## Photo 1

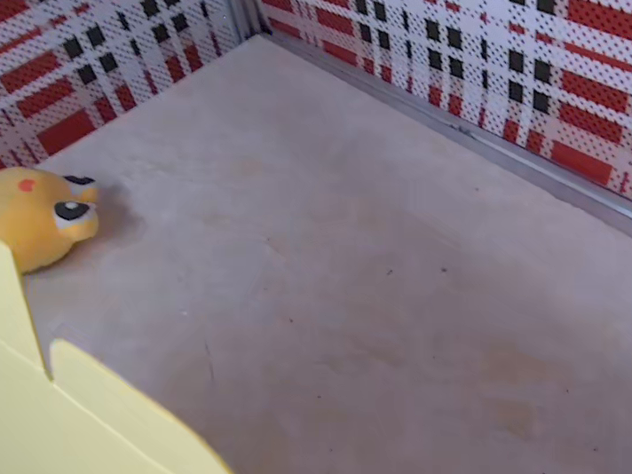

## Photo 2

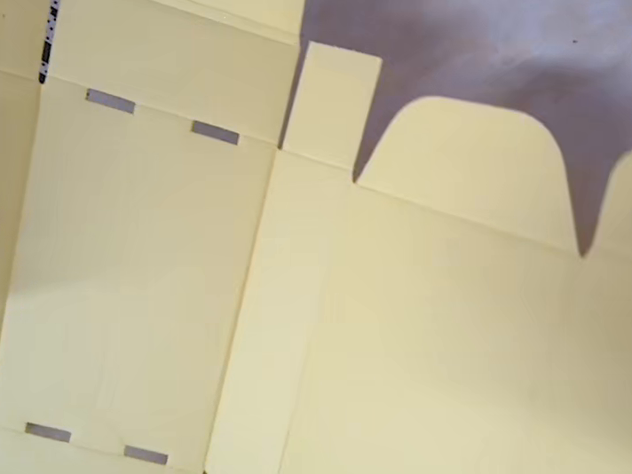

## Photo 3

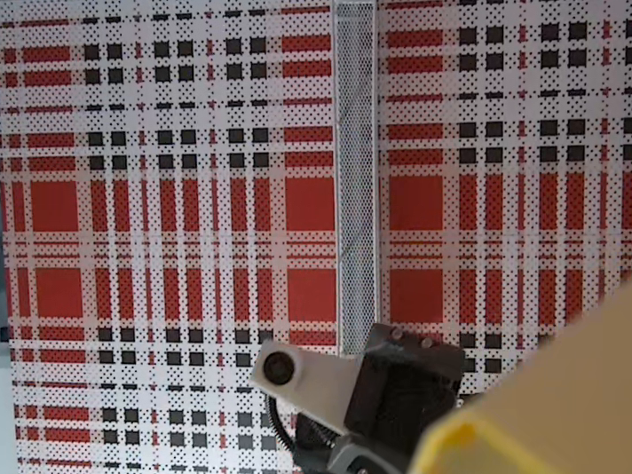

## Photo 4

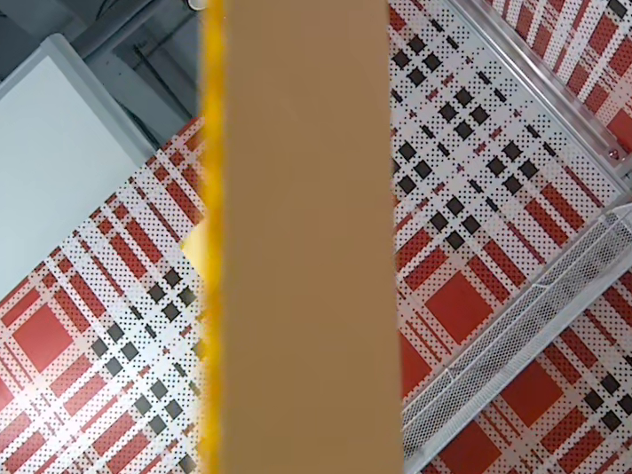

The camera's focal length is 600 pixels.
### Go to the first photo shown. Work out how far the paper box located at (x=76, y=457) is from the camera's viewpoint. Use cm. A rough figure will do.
22 cm.

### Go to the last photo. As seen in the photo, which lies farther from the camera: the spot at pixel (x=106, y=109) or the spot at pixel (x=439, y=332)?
I'd go with the spot at pixel (x=106, y=109).

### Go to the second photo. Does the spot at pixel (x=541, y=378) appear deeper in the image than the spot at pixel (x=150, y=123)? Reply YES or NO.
NO.

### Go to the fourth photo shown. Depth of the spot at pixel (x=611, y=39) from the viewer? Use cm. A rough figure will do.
Maybe 65 cm.

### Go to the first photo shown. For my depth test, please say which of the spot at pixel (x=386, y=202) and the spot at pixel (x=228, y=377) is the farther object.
Farther: the spot at pixel (x=386, y=202)

